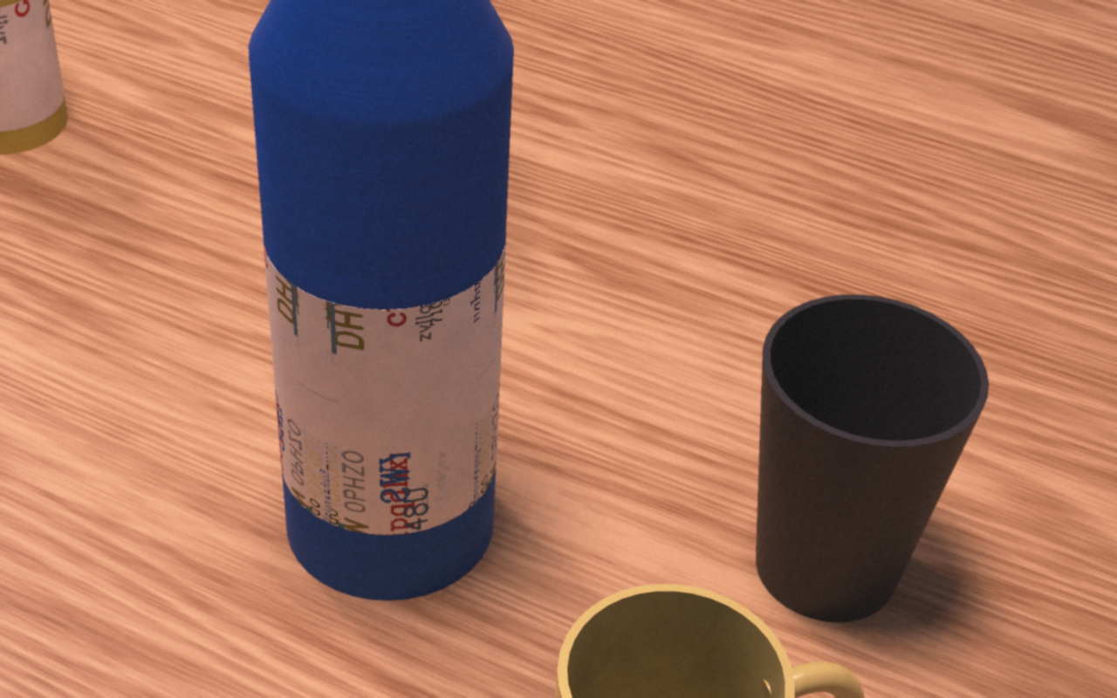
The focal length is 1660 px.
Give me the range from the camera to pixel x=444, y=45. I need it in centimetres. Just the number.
52.1
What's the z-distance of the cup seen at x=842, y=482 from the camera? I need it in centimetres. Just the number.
61.2
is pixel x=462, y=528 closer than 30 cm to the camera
No
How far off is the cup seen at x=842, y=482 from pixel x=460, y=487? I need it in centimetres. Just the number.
14.7
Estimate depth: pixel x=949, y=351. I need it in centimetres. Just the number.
64.5
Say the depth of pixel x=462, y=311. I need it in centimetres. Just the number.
58.5
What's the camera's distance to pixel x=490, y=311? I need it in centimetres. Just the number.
60.3
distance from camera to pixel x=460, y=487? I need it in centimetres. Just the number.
64.6
